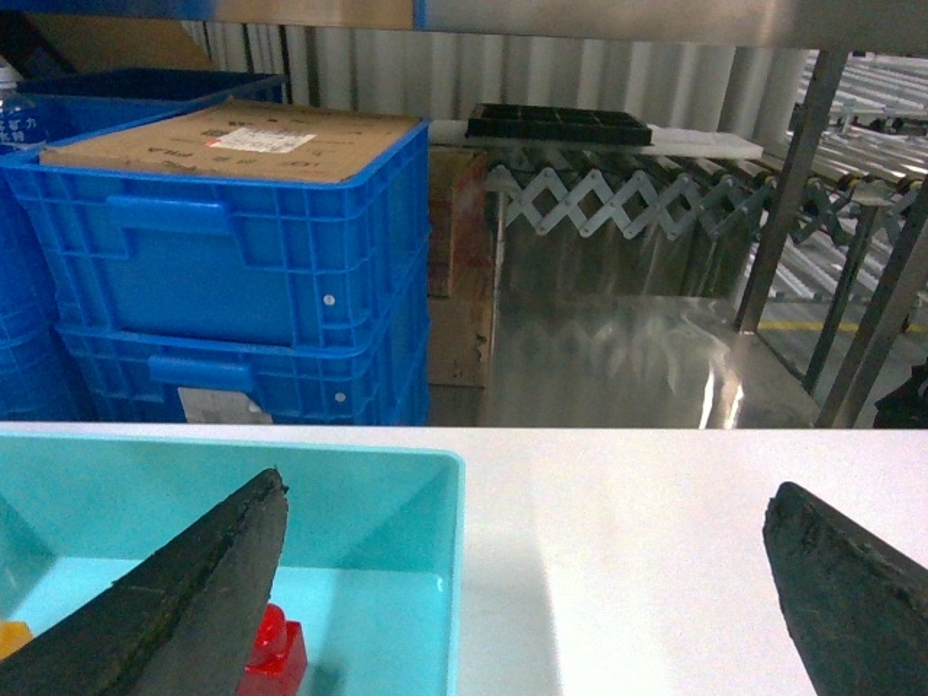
Before grasping the red block at pixel (286, 654), what lateral and vertical alignment move is needed?

Left: 10.6 centimetres, down: 20.9 centimetres

teleop check: sideways distance from claw to the blue box at pixel (453, 486)?

Left: 2.4 centimetres

how far do the fingers have to go forward to get to the blue box at pixel (453, 486)

18.3 centimetres

Advance the TCP 21 centimetres along its approach direction: would it remain short of the red block at pixel (286, 654)? (yes/no)

No

